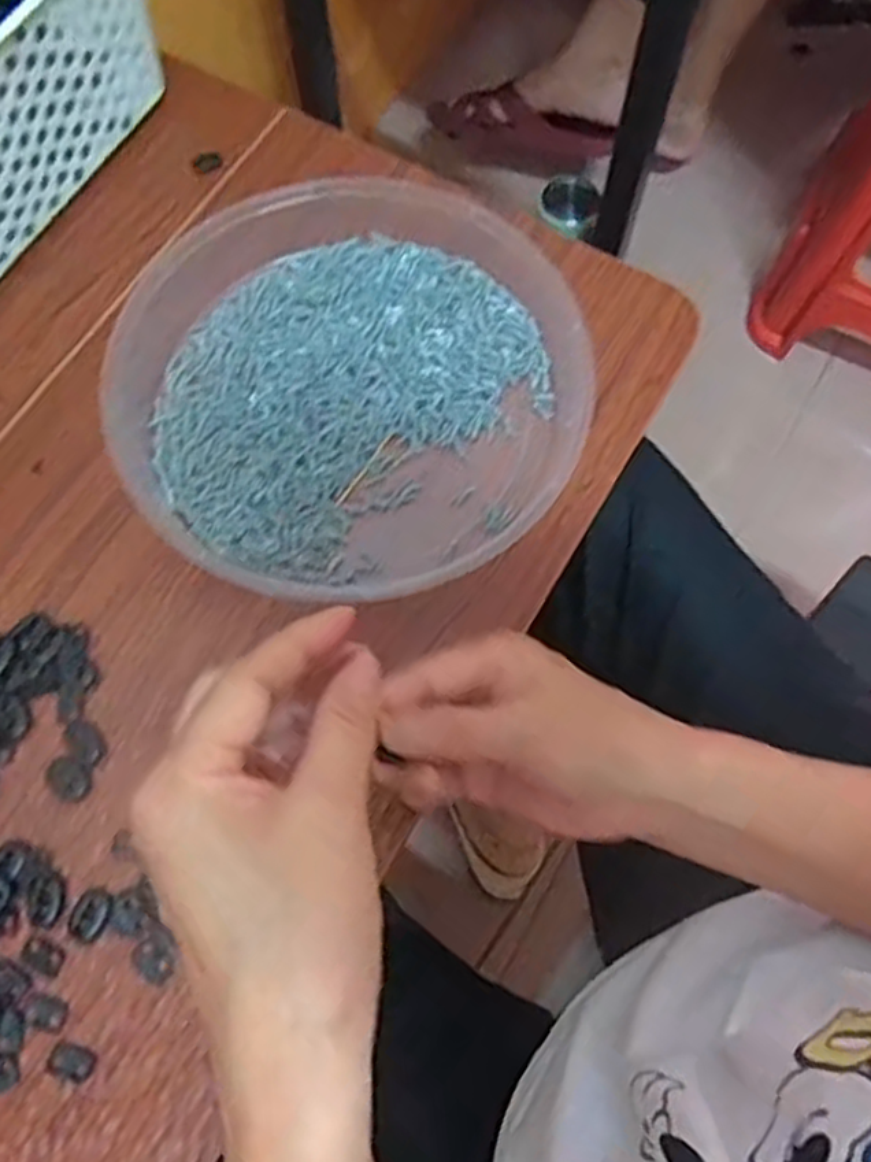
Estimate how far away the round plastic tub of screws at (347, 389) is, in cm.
44.9
